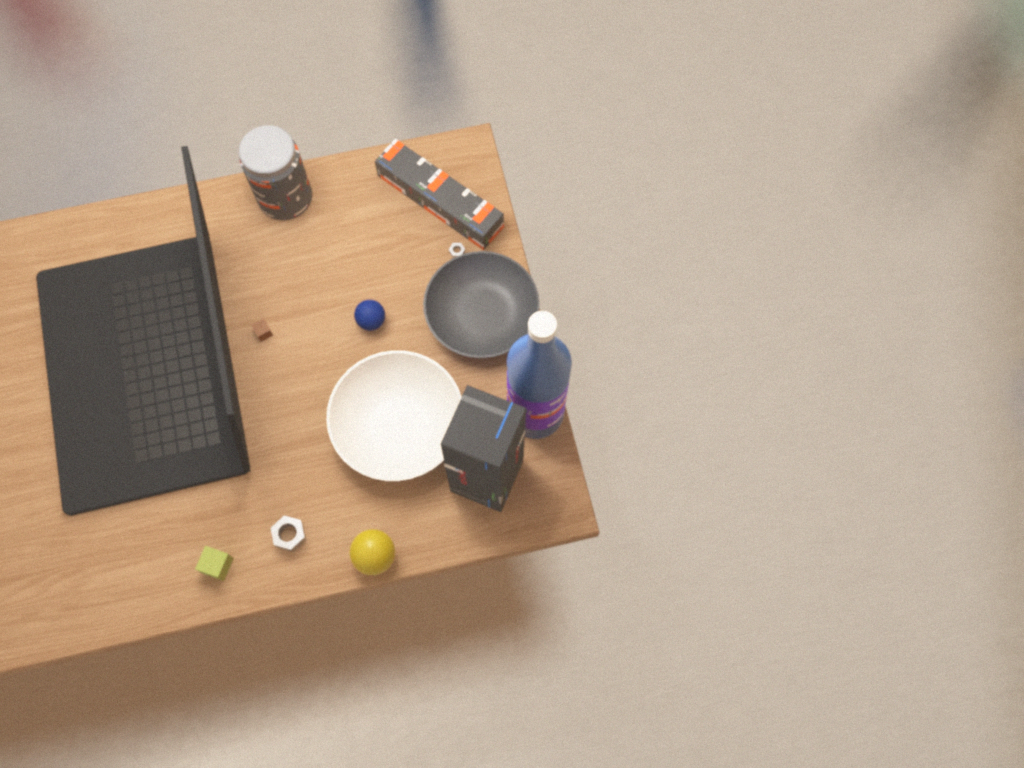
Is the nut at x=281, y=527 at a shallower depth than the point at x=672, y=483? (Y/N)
Y.
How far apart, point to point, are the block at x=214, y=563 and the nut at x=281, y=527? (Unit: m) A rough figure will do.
Approximately 0.1 m.
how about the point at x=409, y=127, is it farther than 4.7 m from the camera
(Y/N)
N.
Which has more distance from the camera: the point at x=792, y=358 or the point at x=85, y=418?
I think the point at x=792, y=358.
